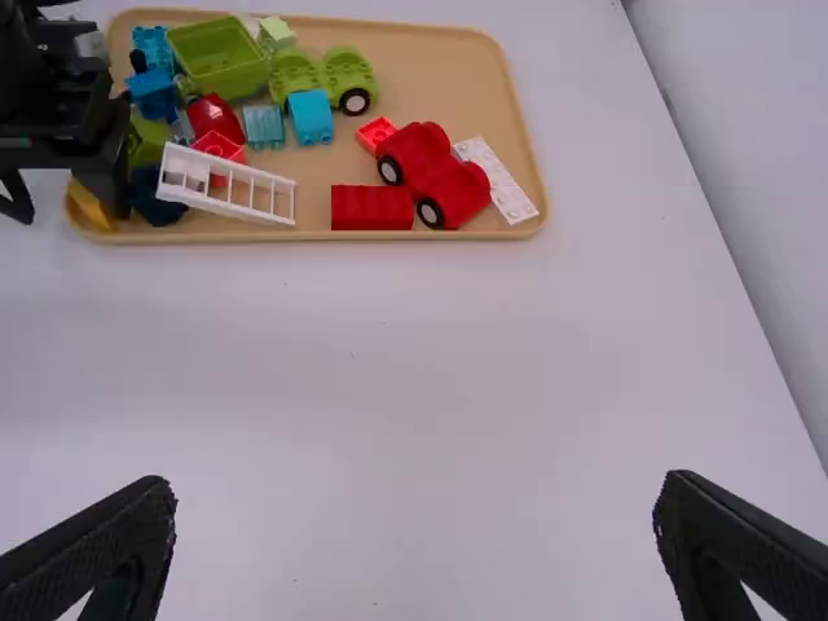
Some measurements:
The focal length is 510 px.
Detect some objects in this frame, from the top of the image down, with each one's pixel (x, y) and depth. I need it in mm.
light green toy brick: [274, 34]; 453 mm
blue toy brick: [152, 42]; 439 mm
green toy car base: [220, 57]; 433 mm
wooden tray: [459, 79]; 507 mm
green toy car base: [351, 86]; 440 mm
dark blue toy piece: [153, 91]; 400 mm
blue toy brick: [309, 111]; 422 mm
red toy brick: [208, 113]; 400 mm
blue toy brick: [263, 123]; 416 mm
red toy brick: [374, 132]; 437 mm
red toy brick: [212, 142]; 396 mm
white toy ladder: [184, 172]; 360 mm
red toy car: [448, 192]; 404 mm
red toy brick: [353, 207]; 392 mm

